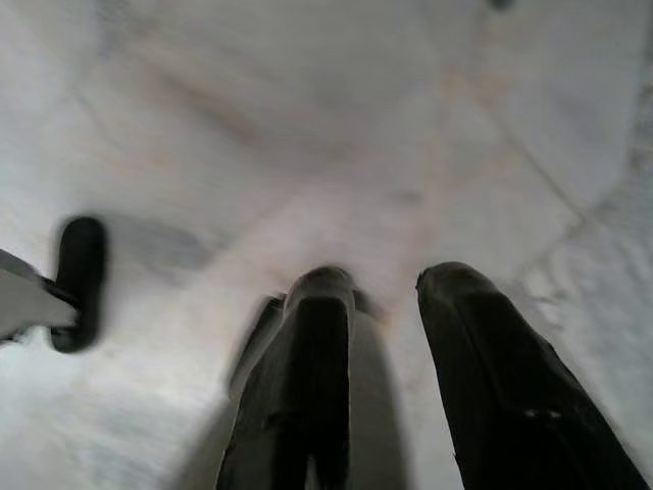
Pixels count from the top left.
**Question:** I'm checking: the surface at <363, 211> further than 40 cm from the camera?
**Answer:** yes

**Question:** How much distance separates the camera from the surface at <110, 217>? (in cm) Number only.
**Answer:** 59.6

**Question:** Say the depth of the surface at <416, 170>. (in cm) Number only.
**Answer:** 61.8

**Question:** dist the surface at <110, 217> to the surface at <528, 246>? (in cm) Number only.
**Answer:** 63.5

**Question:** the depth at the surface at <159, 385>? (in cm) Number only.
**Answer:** 61.4

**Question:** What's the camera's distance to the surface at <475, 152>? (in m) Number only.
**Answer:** 0.629

